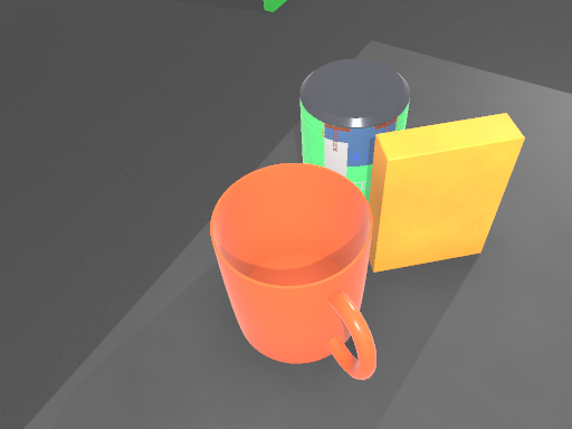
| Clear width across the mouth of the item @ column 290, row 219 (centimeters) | 8.9 |
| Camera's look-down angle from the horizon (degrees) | 50 |
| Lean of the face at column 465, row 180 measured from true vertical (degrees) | 0 |
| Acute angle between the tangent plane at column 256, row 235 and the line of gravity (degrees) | 2 |
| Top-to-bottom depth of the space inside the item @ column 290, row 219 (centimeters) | 8.9 |
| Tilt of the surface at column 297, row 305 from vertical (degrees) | 1 |
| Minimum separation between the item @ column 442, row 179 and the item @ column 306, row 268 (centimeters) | 1.6 |
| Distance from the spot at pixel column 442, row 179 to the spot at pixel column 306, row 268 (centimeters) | 11.9 |
